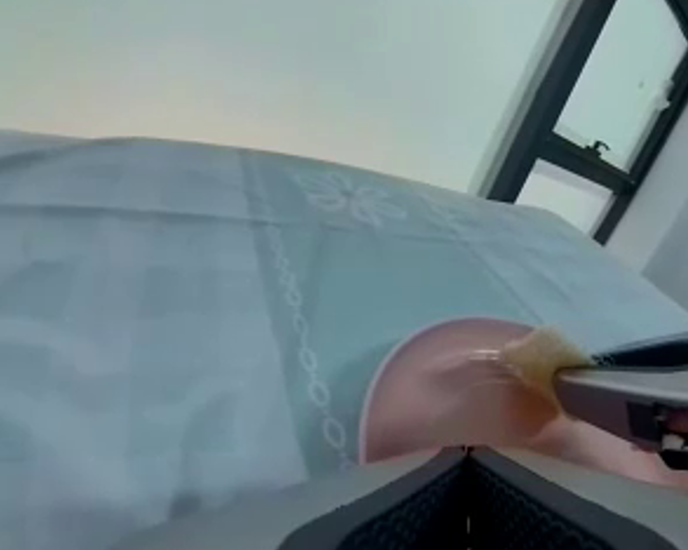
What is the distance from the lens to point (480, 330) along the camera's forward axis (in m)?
0.256

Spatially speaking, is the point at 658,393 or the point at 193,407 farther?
the point at 193,407

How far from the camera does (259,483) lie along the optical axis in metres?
0.160

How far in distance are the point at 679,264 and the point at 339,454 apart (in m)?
2.708

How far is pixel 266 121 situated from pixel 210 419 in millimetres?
800

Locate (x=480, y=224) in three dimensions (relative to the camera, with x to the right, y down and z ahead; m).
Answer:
(0.222, -0.086, 0.557)

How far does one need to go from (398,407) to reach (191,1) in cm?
83.9

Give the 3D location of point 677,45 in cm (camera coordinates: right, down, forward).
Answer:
(135.9, -105.2, 92.0)

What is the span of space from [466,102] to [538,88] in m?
0.253

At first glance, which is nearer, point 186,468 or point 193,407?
point 186,468

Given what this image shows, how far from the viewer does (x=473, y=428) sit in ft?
0.664

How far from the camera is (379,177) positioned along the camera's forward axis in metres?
0.602

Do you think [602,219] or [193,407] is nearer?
[193,407]

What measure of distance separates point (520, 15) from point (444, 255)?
35.70 inches

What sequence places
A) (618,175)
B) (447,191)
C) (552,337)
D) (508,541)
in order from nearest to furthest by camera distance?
(508,541) → (552,337) → (447,191) → (618,175)

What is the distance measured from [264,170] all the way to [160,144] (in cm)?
14.4

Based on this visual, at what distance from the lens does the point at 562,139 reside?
3.538ft

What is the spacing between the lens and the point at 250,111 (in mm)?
816

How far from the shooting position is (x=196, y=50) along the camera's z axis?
27.55 inches

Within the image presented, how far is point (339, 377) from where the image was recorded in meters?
0.226

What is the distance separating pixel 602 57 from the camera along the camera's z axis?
91.5 centimetres

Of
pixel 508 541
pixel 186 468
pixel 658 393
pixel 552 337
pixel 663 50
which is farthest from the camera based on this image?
pixel 663 50

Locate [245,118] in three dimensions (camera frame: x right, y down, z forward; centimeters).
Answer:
(-24.3, -35.7, 82.4)
